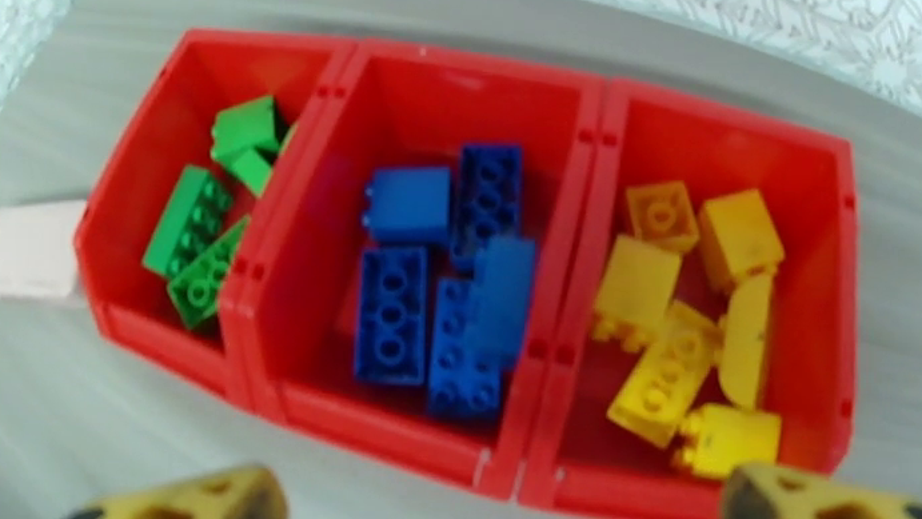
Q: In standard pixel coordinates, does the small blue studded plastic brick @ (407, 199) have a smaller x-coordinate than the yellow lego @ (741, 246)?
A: Yes.
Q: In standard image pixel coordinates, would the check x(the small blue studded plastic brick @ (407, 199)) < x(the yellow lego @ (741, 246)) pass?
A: Yes.
